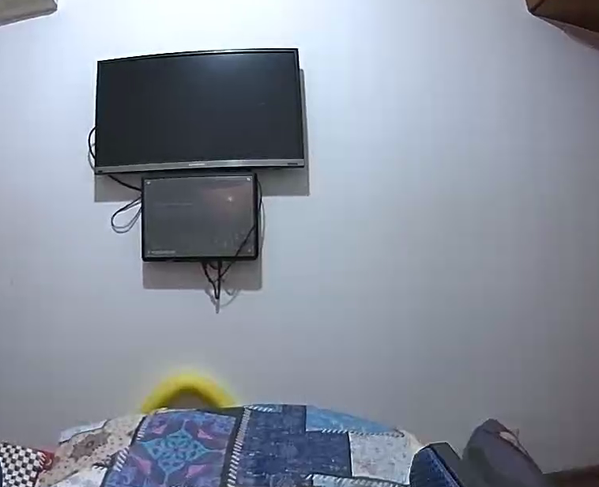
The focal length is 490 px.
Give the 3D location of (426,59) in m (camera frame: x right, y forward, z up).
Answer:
(0.514, 1.777, 0.718)

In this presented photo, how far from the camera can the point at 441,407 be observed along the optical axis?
5.651ft

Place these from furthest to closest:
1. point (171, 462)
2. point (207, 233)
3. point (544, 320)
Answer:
point (544, 320), point (207, 233), point (171, 462)

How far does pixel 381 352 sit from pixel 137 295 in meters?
0.89

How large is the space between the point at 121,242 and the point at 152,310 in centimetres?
26.7

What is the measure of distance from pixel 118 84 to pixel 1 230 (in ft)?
2.33

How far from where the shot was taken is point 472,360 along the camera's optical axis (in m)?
1.74

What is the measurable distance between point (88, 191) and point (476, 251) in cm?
143.9

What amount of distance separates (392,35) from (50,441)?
2.05 meters

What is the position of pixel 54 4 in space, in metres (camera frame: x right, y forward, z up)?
(-0.935, 1.663, 1.030)

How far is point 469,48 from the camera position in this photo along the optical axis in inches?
70.81

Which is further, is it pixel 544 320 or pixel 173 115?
pixel 544 320

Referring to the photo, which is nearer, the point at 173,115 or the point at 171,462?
the point at 171,462

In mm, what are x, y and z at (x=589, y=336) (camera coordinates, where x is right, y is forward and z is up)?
(1251, 1791, -332)

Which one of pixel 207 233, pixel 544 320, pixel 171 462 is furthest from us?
pixel 544 320

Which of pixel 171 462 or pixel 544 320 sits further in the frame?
pixel 544 320

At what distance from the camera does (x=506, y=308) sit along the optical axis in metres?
1.76

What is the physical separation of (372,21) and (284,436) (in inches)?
61.25

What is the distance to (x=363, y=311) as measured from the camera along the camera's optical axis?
1708mm

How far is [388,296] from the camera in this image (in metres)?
1.72

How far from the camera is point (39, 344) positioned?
5.240 ft

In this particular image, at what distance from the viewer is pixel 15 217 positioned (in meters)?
1.62

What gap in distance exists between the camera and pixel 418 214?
1740mm
